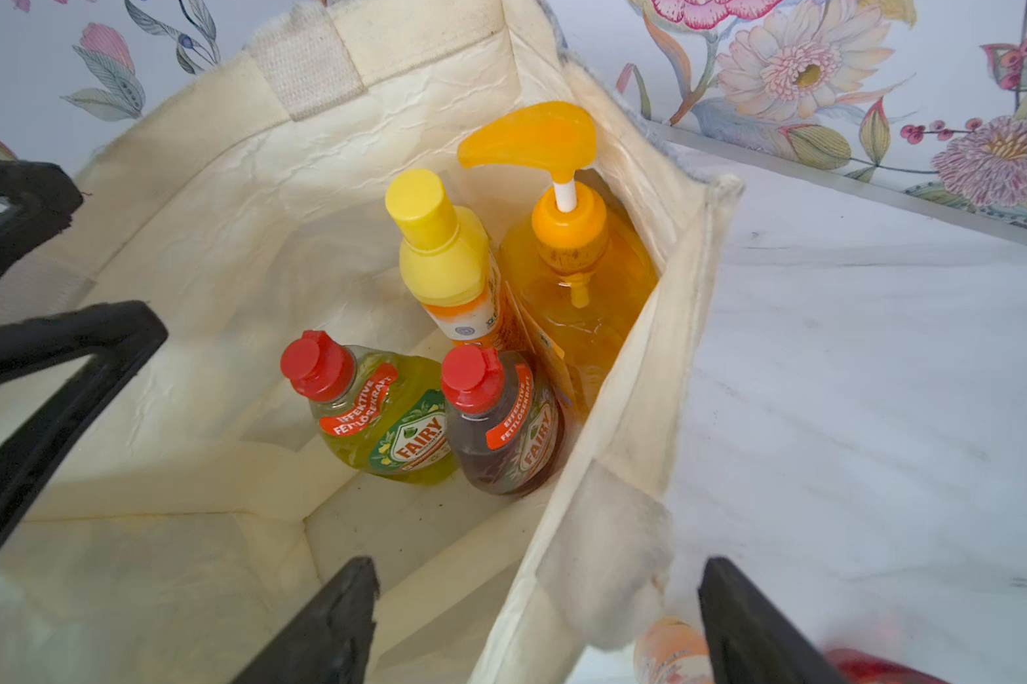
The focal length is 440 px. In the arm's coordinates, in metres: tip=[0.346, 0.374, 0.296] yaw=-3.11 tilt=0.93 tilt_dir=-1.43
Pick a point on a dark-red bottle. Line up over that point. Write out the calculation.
Dark-red bottle: at (504, 418)
Going straight down, the gripper lands at: (556, 582)
Gap right in the picture ≈ -0.033 m
Gap up in the picture ≈ 0.067 m
Picture right, in the arm's axes = (cos(yaw), sin(yaw)) = (cos(-3.11), sin(-3.11)) = (-1.000, -0.032)
Picture up, in the arm's axes = (-sin(yaw), cos(yaw)) = (0.032, -1.000)
Move = gap right × picture right + gap up × picture up = -0.033 × (-1.000, -0.032) + 0.067 × (0.032, -1.000) = (0.035, -0.066) m
Target = tip + move = (0.346, 0.374) + (0.035, -0.066) = (0.381, 0.308) m
Distance to move = √(0.035² + (-0.066)²) = 0.075 m
Already lined up (within 0.02 m)? 0.075 ≥ 0.02, so no
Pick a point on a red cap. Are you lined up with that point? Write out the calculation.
Red cap: at (316, 363)
Going straight down, the gripper lands at: (556, 582)
Gap right in the picture ≈ -0.118 m
Gap up in the picture ≈ 0.085 m
Picture right, in the arm's axes = (cos(yaw), sin(yaw)) = (cos(-3.11), sin(-3.11)) = (-1.000, -0.032)
Picture up, in the arm's axes = (-sin(yaw), cos(yaw)) = (0.032, -1.000)
Move = gap right × picture right + gap up × picture up = -0.118 × (-1.000, -0.032) + 0.085 × (0.032, -1.000) = (0.121, -0.081) m
Target = tip + move = (0.346, 0.374) + (0.121, -0.081) = (0.467, 0.293) m
Distance to move = √(0.121² + (-0.081)²) = 0.146 m
Lined up (within 0.02 m)? 0.146 ≥ 0.02, so no
